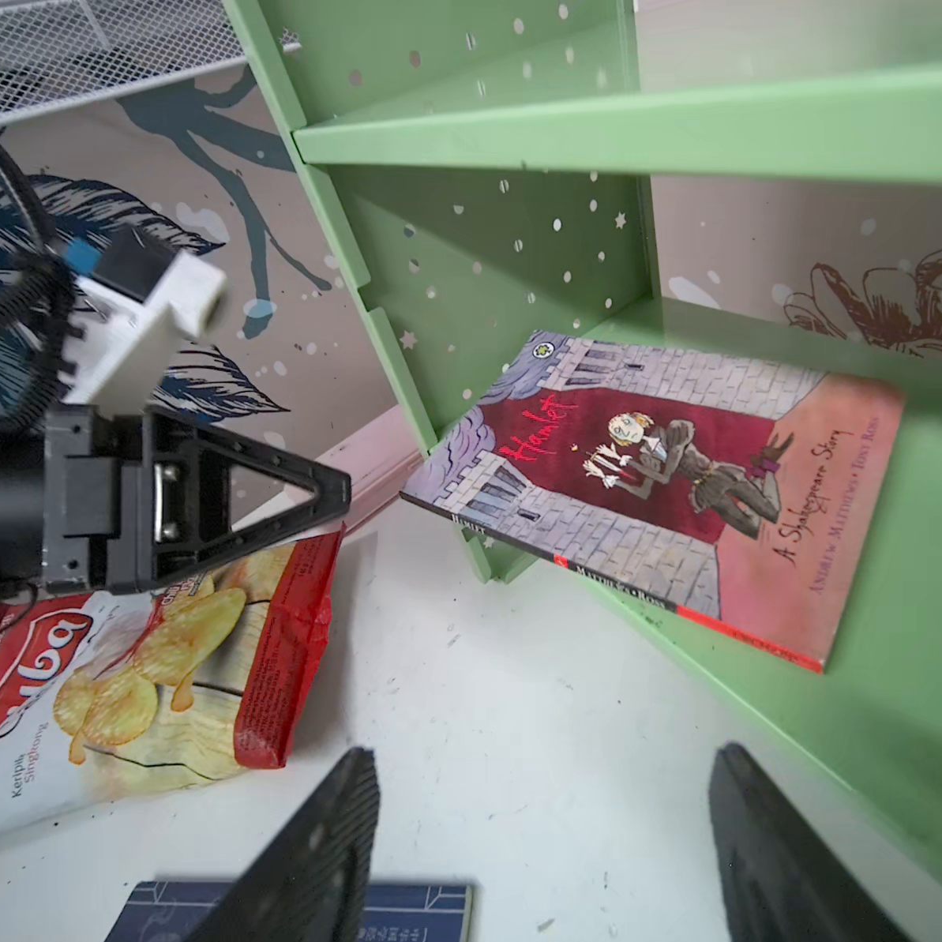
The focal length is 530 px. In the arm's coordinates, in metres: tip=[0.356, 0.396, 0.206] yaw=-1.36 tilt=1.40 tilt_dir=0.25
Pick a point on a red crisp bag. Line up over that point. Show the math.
Red crisp bag: at (114, 685)
Where the gripper would land: (600, 903)
Gap right in the image ≈ -0.296 m
Gap up in the image ≈ 0.135 m
Image right, in the arm's axes = (cos(yaw), sin(yaw)) = (cos(-1.36), sin(-1.36)) = (0.209, -0.978)
Image up, in the arm's axes = (-sin(yaw), cos(yaw)) = (0.978, 0.209)
Move = gap right · image right + gap up · image up = -0.296 · (0.209, -0.978) + 0.135 · (0.978, 0.209) = (0.070, 0.318) m
Target = tip + move = (0.356, 0.396) + (0.070, 0.318) = (0.426, 0.714) m
Length of the move = √(0.070² + 0.318²) = 0.326 m
Already lined up (within 0.02 m)? 0.326 ≥ 0.02, so no
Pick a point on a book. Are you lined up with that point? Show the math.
Book: at (682, 471)
Where the gripper would land: (600, 903)
Gap right in the image ≈ 0.048 m
Gap up in the image ≈ 0.136 m
Image right, in the arm's axes = (cos(yaw), sin(yaw)) = (cos(-1.36), sin(-1.36)) = (0.209, -0.978)
Image up, in the arm's axes = (-sin(yaw), cos(yaw)) = (0.978, 0.209)
Move = gap right · image right + gap up · image up = 0.048 · (0.209, -0.978) + 0.136 · (0.978, 0.209) = (0.143, -0.019) m
Target = tip + move = (0.356, 0.396) + (0.143, -0.019) = (0.499, 0.377) m
Length of the move = √(0.143² + (-0.019)²) = 0.144 m
Lined up (within 0.02 m)? 0.144 ≥ 0.02, so no
